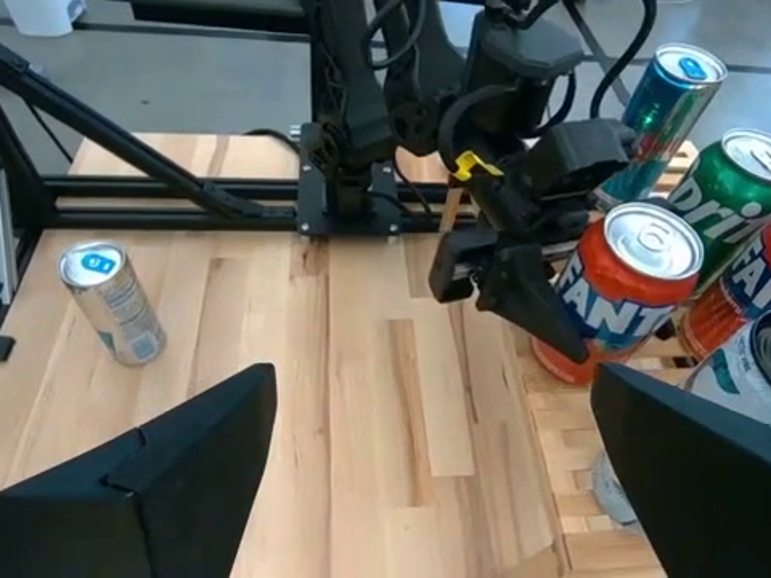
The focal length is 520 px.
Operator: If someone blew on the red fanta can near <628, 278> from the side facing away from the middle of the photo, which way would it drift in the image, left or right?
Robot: Left.
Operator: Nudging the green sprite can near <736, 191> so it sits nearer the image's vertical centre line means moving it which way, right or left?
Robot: Left.
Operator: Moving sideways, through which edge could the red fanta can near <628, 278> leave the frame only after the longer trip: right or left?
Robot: Left.
